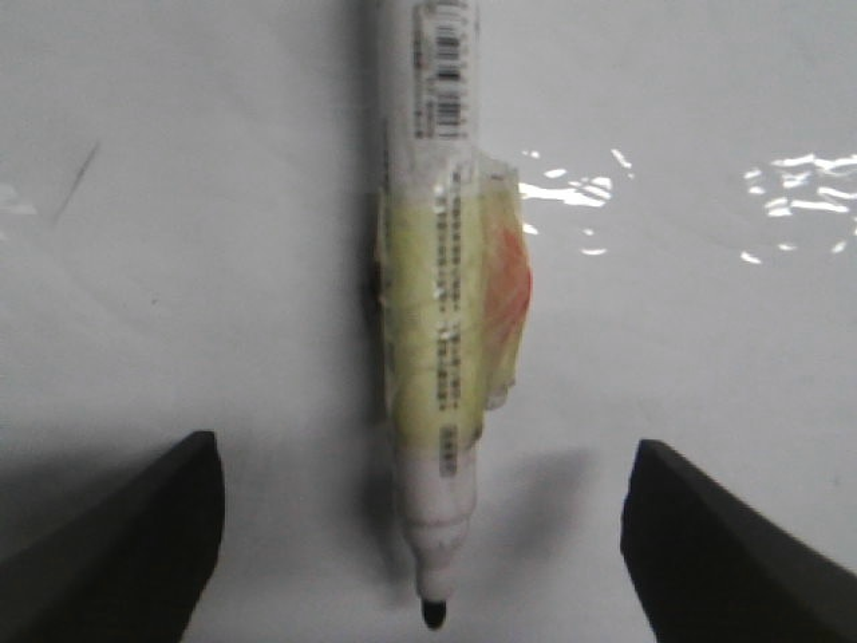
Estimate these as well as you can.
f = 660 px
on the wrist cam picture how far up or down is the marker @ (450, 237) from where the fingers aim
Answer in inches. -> Up by 1.8 inches
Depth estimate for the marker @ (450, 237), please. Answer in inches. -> 3.9 inches
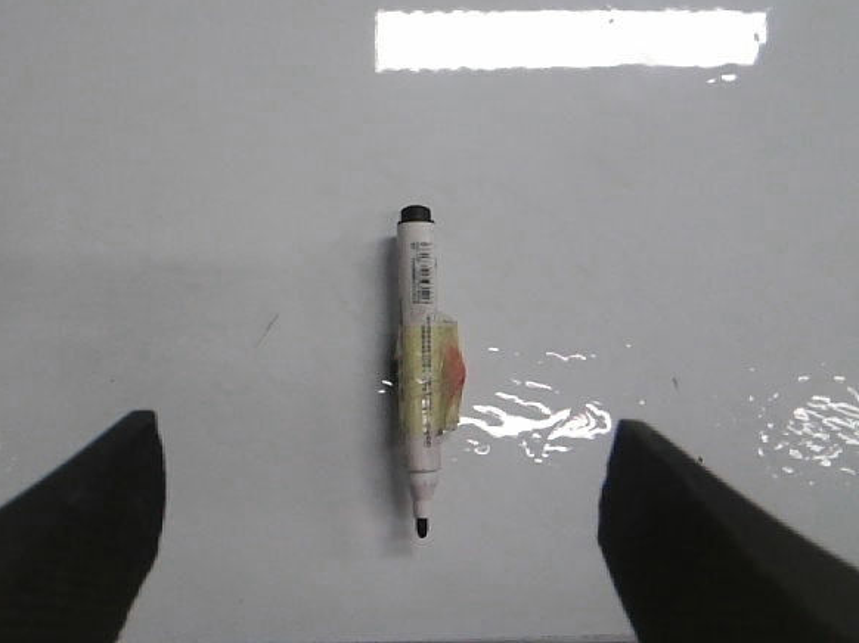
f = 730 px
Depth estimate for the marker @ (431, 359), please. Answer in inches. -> 11.3 inches
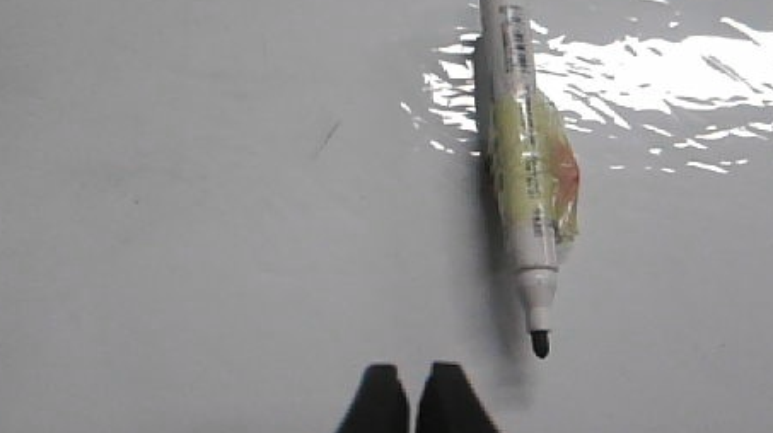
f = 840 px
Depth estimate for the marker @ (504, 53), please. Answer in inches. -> 10.7 inches
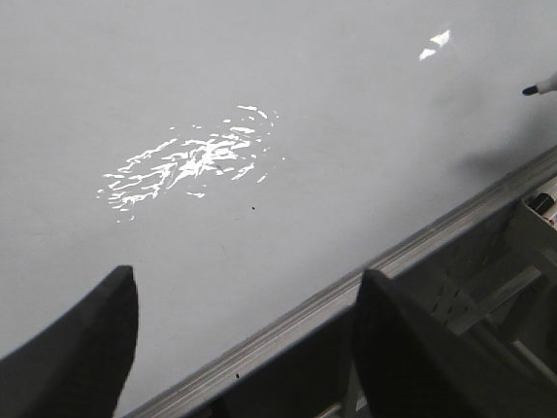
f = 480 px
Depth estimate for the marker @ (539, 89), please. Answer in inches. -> 11.2 inches
